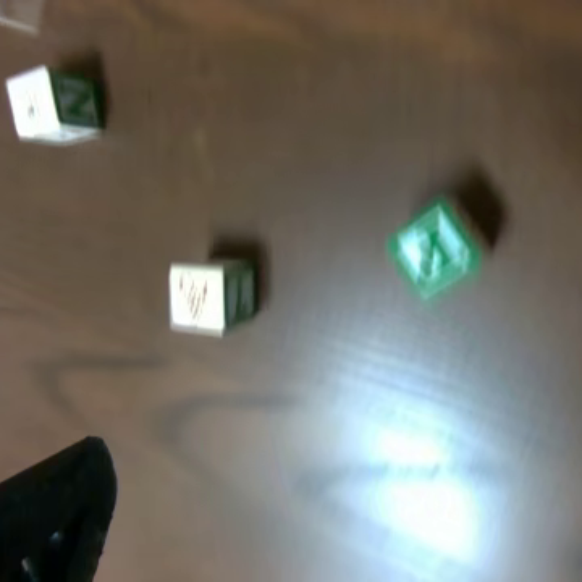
Do I correct left or right to get aligned with the green block located at (435, 248)? Answer: Right.
Does the TCP fall short of the green block located at (435, 248) after 21 cm along its heading? (Y/N) Answer: N.
